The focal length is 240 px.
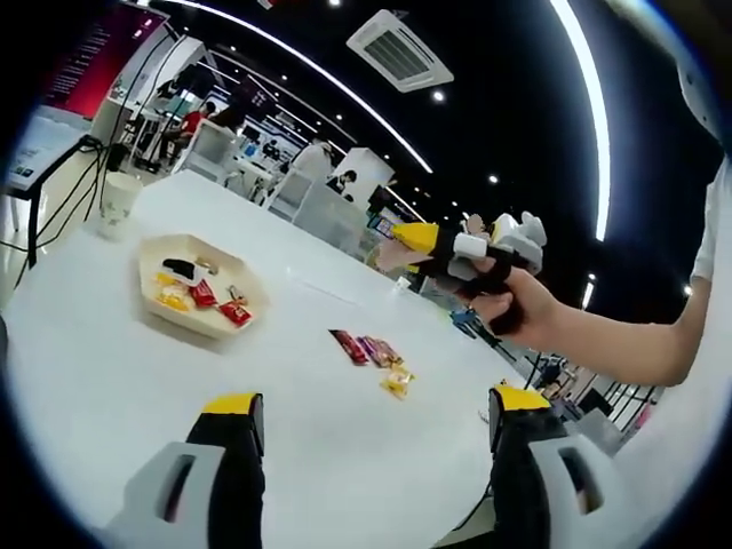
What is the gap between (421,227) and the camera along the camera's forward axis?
0.233 metres

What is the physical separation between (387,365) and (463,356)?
642 mm

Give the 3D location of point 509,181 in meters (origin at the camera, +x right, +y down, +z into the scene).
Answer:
(2.295, -1.662, 3.328)

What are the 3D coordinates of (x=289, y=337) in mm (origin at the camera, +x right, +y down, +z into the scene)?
(-127, 89, 349)

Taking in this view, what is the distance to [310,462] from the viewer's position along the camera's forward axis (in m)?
0.179

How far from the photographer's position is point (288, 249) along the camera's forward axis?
0.725 metres

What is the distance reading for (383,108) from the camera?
3463mm

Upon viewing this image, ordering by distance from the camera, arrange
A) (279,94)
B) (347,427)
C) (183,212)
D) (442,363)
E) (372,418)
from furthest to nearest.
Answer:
1. (279,94)
2. (442,363)
3. (183,212)
4. (372,418)
5. (347,427)

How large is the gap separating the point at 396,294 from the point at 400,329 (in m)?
0.487

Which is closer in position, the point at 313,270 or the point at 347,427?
the point at 347,427

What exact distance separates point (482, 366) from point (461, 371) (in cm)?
35.8

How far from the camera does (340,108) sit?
4.409 metres

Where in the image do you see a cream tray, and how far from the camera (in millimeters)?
[197, 324], 206 millimeters

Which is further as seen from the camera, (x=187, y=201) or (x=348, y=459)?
(x=187, y=201)

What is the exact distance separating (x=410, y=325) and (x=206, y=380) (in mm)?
748

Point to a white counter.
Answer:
(137,378)

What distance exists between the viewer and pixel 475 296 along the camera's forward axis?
0.867 feet

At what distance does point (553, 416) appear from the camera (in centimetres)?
6.3

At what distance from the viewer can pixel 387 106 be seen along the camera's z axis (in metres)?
3.371
